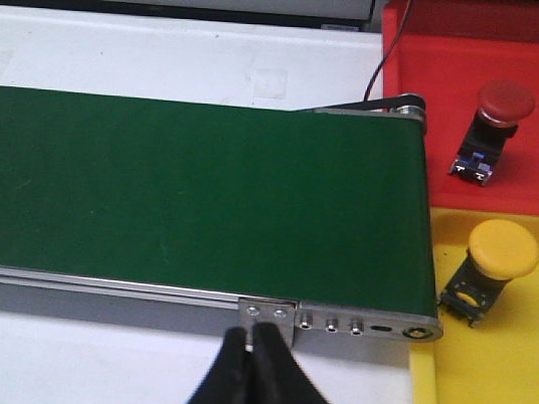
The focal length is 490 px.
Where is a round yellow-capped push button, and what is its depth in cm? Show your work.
Pixel: (504, 250)
Edges: (470, 249), (538, 249)
Size in the image = 538 - 470 = 68 px
Actual size ≈ 3.7 cm
Distance = focal length · actual size / size in the image = 490 · 3.7 / 68 = 26.7 cm
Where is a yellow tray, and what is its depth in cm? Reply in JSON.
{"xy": [493, 384], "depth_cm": 31.9}
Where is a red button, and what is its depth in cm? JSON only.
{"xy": [506, 101], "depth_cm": 34.7}
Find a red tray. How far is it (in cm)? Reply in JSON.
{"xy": [443, 65], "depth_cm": 48.3}
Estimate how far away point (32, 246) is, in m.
0.302
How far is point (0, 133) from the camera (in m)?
0.355
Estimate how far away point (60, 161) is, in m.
0.338
